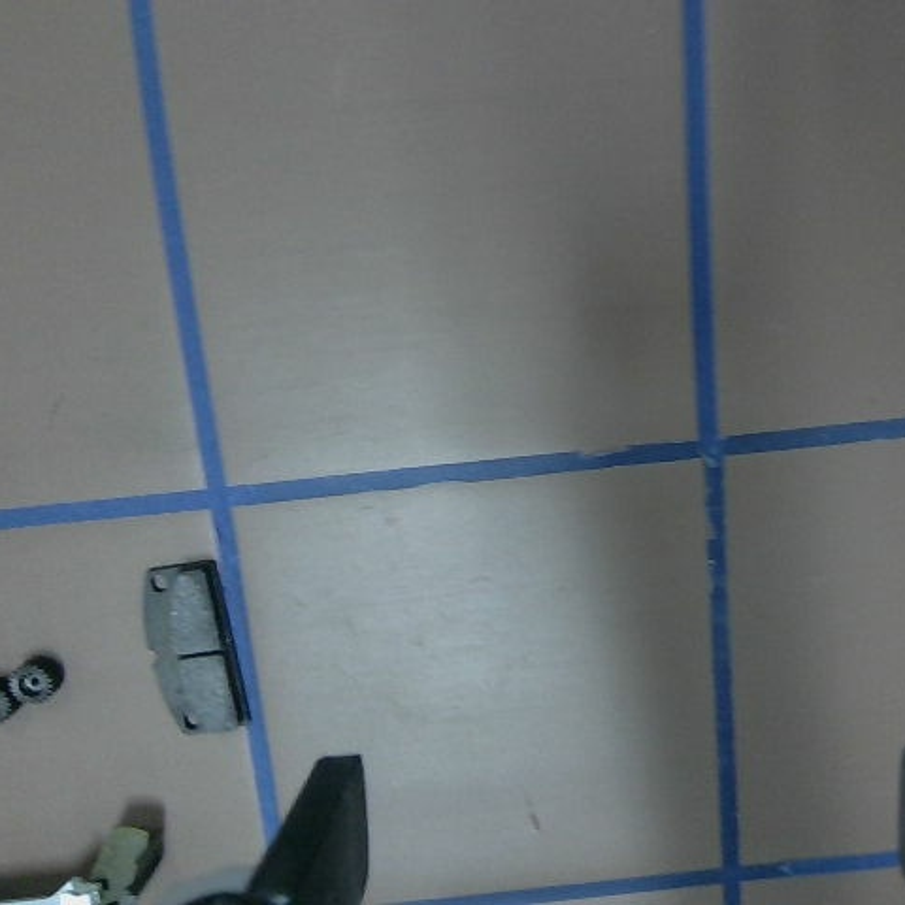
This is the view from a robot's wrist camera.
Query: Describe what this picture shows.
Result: A flat tan surface is divided by blue lines, with a few small mechanical parts on the left and dark gripper parts at the bottom.
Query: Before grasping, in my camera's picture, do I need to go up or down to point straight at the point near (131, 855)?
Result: It's down.
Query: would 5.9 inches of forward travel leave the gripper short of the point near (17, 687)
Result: yes
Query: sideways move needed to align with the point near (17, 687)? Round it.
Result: Looks like 11 inches to the left.
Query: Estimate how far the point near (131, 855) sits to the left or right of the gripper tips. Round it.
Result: Close to 9 inches to the left.
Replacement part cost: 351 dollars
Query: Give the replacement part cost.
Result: 351 dollars
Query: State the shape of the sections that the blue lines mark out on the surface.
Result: The sections are roughly rectangular.
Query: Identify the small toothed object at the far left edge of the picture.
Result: It is a small dark part that looks like a gear.
